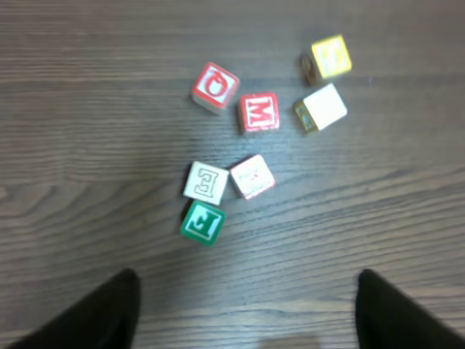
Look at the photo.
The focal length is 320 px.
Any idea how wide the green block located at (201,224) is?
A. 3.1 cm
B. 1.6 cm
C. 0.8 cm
A. 3.1 cm
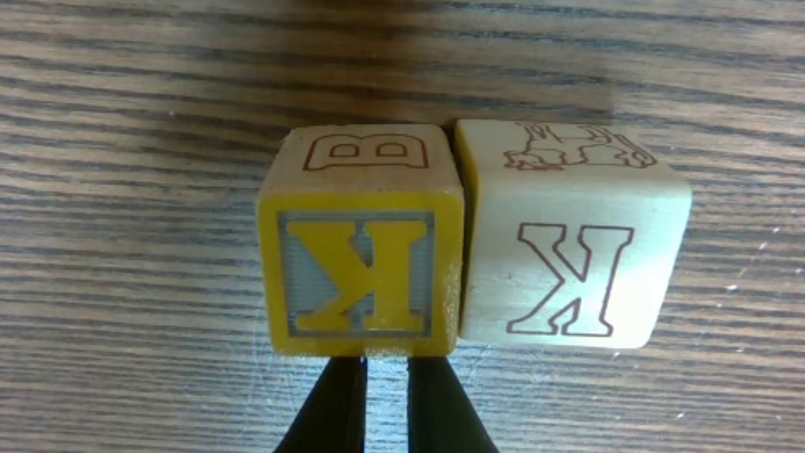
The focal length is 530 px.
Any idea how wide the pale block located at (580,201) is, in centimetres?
3.0 cm
